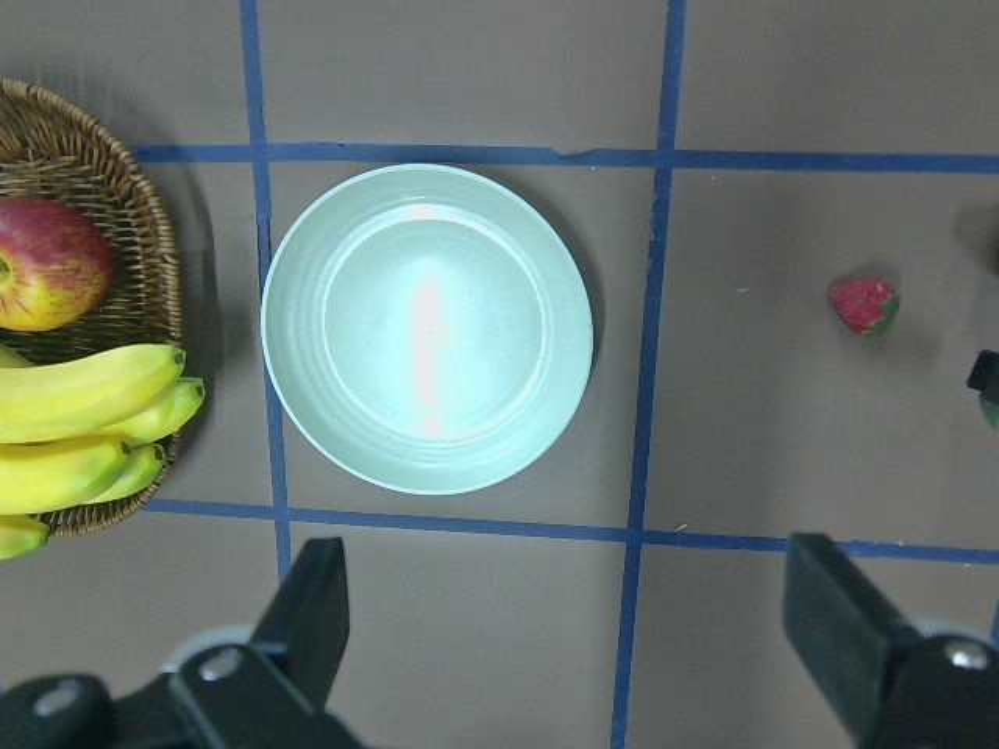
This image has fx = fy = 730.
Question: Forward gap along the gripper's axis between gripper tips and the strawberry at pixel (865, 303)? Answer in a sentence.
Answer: Moving straight along its axis, the tool tip reaches the level of the strawberry at pixel (865, 303) after 25.5 centimeters.

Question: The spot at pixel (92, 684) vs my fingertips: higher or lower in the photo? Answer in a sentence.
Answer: In the photo, the spot at pixel (92, 684) appears lower than the fingertips.

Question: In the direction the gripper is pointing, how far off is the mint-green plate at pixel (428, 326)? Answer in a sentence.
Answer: The axial distance from the jaws to the mint-green plate is 29.2 centimeters.

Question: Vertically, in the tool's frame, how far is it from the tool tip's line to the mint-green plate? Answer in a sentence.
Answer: Measured in the wrist cam image, the mint-green plate's vertical distance from the end effector's aim line is 0.7 centimeters up.

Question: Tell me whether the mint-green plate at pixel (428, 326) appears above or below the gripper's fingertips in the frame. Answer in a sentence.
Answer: In the frame, the mint-green plate at pixel (428, 326) is above the gripper's fingertips.

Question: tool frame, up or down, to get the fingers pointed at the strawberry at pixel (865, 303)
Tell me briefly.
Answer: Move up.

